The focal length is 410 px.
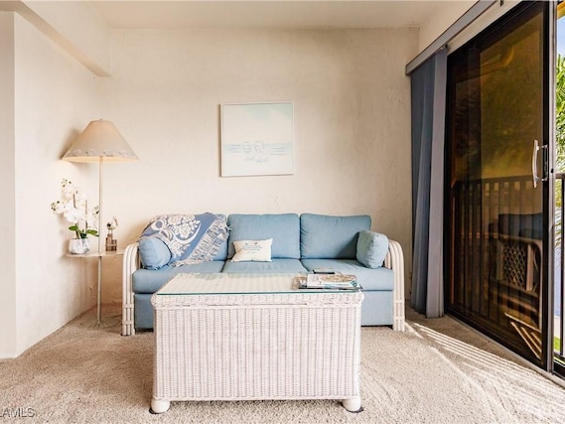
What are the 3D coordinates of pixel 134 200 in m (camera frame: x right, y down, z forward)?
(-1.41, -0.11, 3.92)

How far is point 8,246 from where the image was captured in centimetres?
259

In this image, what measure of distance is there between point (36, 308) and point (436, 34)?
3.75 m

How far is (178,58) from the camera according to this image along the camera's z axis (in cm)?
392

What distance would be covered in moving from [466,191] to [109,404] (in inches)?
112

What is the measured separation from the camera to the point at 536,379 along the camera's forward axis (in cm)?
219

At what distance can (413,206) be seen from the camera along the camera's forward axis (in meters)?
3.84

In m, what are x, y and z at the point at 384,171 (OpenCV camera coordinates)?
(0.99, -0.39, 3.96)

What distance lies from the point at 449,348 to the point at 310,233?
143 cm

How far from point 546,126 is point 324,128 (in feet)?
6.55

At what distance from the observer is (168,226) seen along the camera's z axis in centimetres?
335

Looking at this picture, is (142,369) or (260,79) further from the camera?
(260,79)

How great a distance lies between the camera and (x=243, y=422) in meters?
1.79

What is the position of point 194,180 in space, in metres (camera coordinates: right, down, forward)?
(-0.84, -0.30, 3.93)

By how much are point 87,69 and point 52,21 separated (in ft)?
3.04

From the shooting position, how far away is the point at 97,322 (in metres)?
3.27

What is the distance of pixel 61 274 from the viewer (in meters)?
3.19

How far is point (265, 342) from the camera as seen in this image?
1.85 metres

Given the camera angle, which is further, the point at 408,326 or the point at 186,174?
the point at 186,174

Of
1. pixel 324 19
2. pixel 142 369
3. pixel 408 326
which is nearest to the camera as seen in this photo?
pixel 142 369

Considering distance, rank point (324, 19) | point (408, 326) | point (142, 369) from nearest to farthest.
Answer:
point (142, 369), point (408, 326), point (324, 19)

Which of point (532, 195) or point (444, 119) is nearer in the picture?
point (532, 195)

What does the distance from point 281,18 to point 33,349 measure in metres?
3.25
